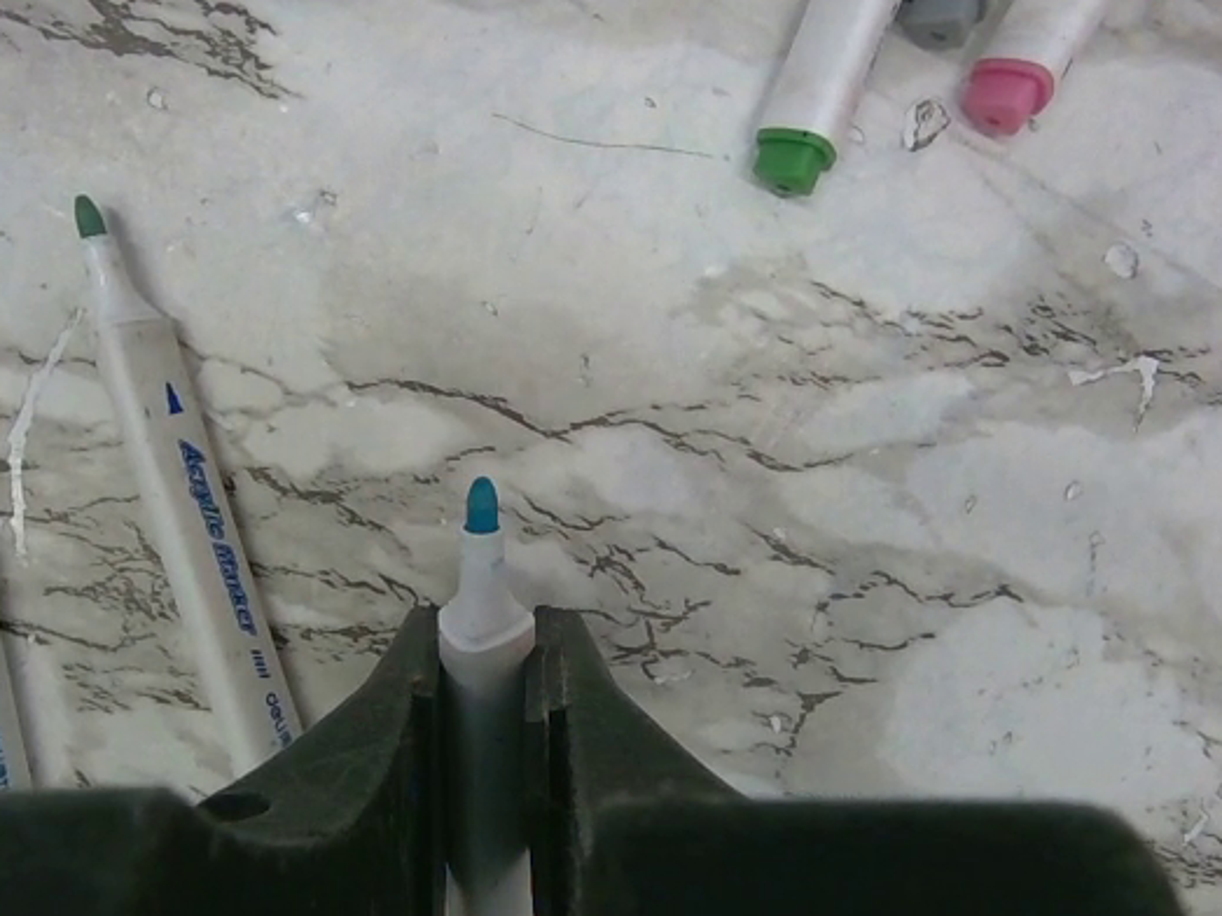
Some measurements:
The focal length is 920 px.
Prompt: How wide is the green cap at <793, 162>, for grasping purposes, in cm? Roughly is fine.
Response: 1cm

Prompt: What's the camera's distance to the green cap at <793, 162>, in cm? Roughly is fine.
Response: 14cm

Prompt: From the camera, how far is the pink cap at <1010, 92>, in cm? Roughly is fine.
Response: 14cm

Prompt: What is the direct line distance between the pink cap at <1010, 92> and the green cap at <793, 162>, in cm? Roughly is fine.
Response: 3cm

